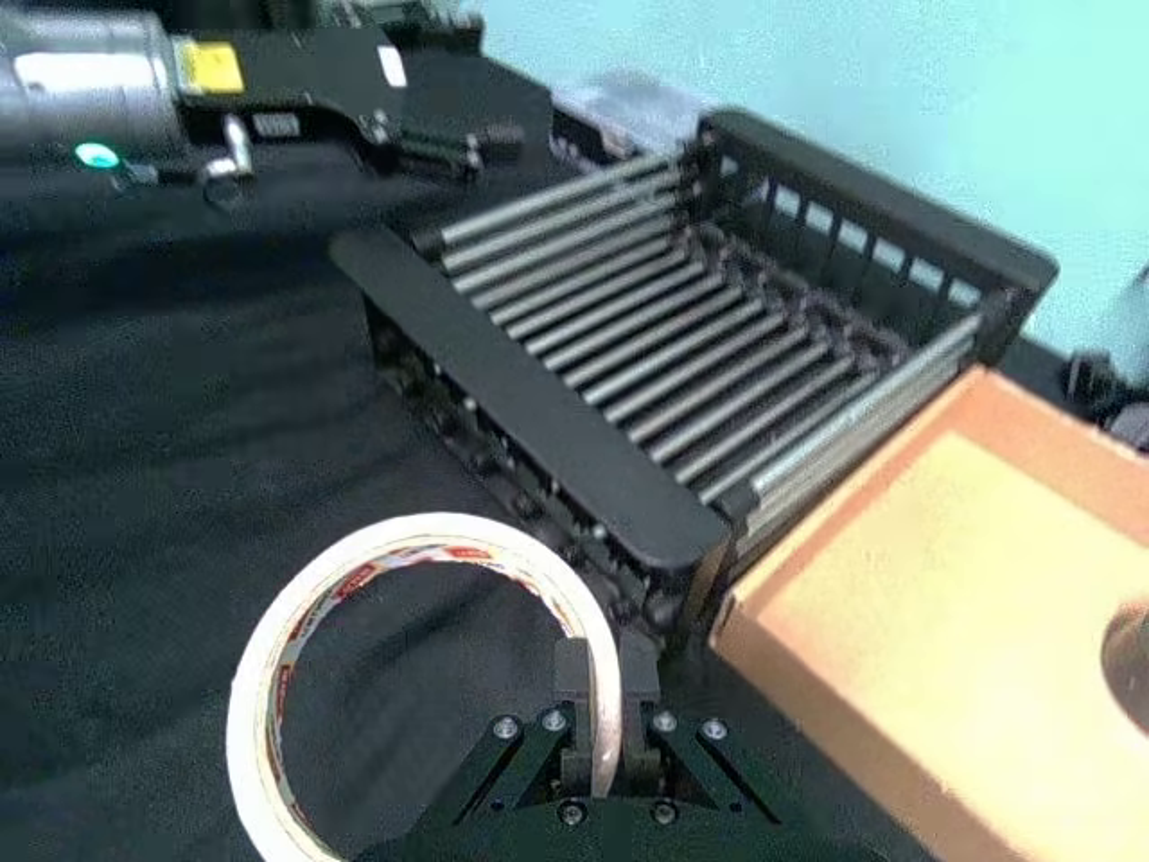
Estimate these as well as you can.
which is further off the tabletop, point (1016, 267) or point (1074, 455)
point (1016, 267)
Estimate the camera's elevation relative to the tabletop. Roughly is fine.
26 cm
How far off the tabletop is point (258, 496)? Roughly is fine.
0 cm
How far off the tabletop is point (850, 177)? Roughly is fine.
9 cm
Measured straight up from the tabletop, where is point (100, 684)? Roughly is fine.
0 cm
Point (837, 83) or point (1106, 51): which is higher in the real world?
point (1106, 51)
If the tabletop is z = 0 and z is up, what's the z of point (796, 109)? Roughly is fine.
7 cm
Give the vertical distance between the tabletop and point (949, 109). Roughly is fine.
11 cm
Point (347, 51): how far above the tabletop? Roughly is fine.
14 cm
